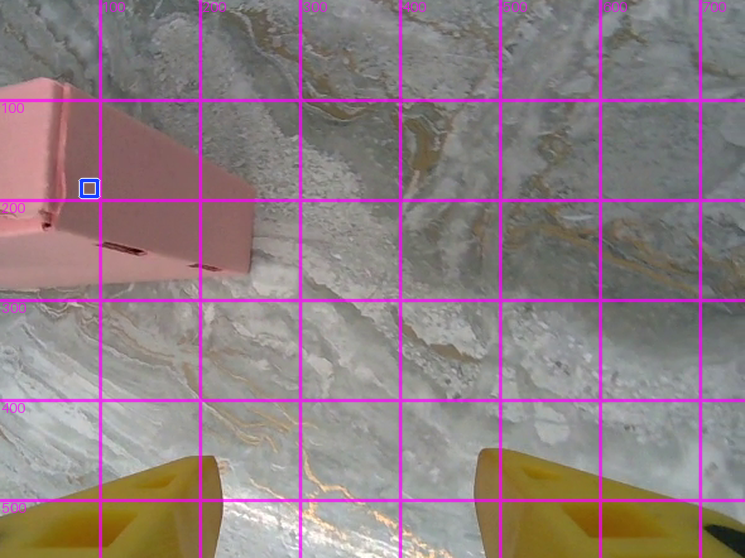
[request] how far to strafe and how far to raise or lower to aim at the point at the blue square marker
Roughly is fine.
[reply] 7 cm left, 4 cm up.
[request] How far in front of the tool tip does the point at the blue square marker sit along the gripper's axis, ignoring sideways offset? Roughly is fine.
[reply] Around 7 cm.
